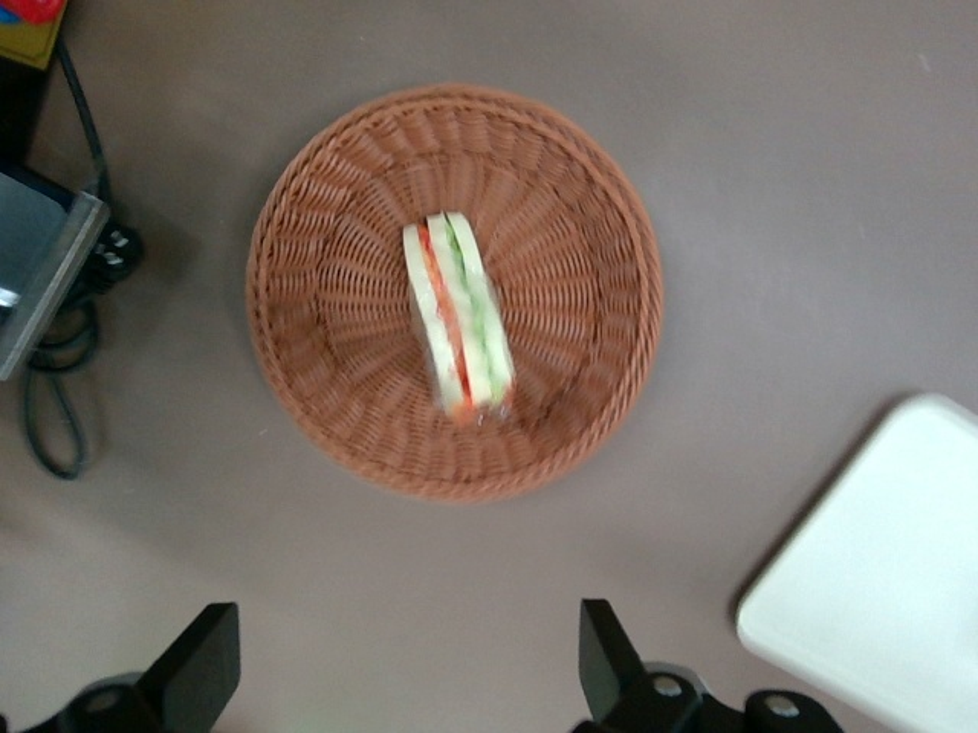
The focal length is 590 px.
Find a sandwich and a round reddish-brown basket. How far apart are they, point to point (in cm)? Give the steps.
Sandwich: pixel (459, 316), depth ≈ 37.6 cm
Round reddish-brown basket: pixel (336, 397), depth ≈ 46.3 cm
Gap across the image ≈ 11.4 cm
Depth gap = 46.3 − 37.6 = 8.7 cm
Straight-line distance = √(gap across the image² + depth gap²) = √(11.4² + 8.7²) = 14.3 cm
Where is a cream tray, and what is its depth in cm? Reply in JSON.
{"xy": [887, 611], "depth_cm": 52.6}
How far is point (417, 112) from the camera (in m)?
0.397
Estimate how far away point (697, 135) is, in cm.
43.5
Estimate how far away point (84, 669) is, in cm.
56.5
